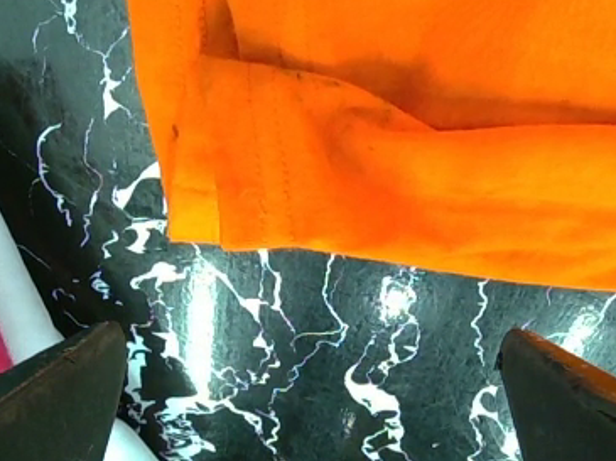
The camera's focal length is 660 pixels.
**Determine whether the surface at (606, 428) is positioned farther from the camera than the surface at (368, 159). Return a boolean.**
False

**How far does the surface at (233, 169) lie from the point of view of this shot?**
Depth: 0.17 m.

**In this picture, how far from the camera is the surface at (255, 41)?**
Its depth is about 0.17 m.

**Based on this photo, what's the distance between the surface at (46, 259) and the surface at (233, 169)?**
Somewhere around 0.10 m.

